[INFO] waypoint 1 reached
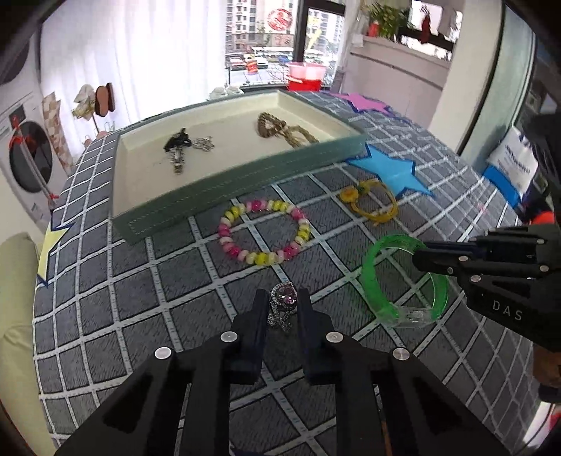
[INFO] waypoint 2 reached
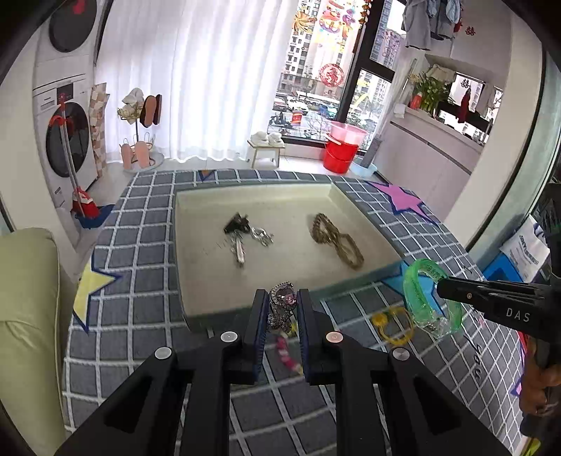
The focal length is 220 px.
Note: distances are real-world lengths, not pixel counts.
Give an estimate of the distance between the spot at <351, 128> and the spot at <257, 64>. Somewhere around 105.1 cm.
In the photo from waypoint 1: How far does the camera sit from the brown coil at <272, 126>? I'd estimate 26.4 cm.
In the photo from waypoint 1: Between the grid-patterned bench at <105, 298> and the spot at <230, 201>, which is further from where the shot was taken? The spot at <230, 201> is further away.
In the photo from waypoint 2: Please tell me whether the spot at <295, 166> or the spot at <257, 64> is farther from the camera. I'd go with the spot at <295, 166>.
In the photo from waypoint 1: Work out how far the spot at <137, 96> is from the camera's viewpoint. Around 111.8 cm.
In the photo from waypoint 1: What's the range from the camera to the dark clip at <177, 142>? Around 23.3 cm.
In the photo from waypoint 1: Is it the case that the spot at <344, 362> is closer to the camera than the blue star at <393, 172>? yes
